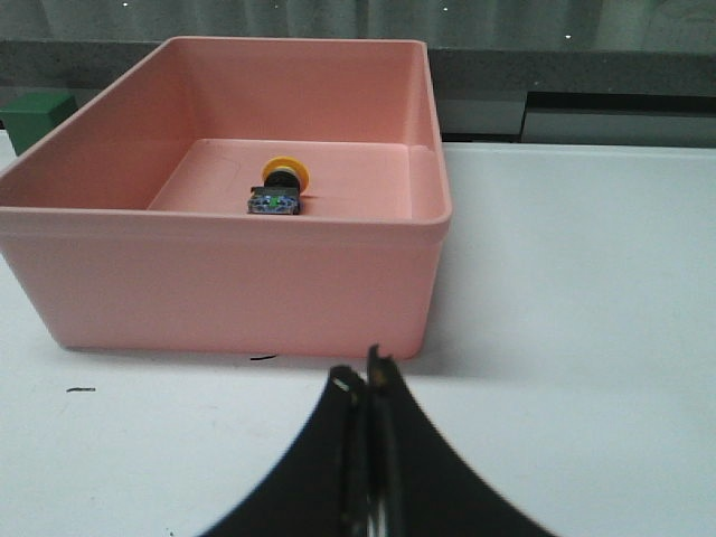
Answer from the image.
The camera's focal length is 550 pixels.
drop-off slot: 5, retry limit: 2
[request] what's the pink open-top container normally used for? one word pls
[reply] Storage
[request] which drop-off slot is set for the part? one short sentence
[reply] The drop-off slot is 5.
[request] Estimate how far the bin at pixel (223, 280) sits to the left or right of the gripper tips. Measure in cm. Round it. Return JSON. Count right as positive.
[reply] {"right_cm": -7}
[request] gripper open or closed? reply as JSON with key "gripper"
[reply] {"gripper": "closed"}
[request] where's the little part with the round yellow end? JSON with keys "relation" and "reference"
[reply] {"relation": "in", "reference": "pink bin"}
